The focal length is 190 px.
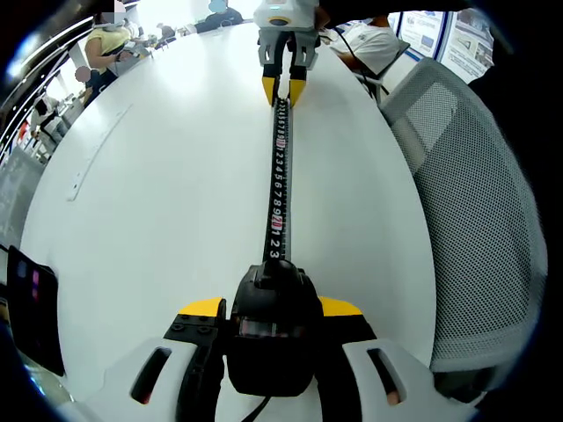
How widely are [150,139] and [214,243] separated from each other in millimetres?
227

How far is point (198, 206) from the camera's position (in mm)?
198

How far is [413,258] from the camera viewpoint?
173 millimetres

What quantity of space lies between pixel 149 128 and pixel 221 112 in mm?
144

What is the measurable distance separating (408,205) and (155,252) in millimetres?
314

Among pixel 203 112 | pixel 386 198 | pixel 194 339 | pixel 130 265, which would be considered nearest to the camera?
pixel 194 339

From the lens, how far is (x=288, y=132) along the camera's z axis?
22.7cm

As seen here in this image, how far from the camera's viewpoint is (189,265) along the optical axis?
17.2 centimetres

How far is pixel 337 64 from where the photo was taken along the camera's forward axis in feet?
1.22

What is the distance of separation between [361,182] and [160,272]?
0.25 meters

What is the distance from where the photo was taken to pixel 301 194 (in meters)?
0.20

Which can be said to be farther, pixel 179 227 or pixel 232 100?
pixel 232 100

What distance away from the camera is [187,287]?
161 millimetres

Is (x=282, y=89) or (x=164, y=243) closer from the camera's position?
(x=164, y=243)

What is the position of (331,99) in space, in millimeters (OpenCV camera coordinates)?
(96, -205, 278)

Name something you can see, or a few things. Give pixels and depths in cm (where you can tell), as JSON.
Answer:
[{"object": "mesh chair", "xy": [493, 221]}, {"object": "tape measure", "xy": [274, 352], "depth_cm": 7.0}]

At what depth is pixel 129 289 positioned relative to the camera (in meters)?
0.15

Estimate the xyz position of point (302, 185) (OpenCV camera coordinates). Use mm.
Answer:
(28, -32, 207)
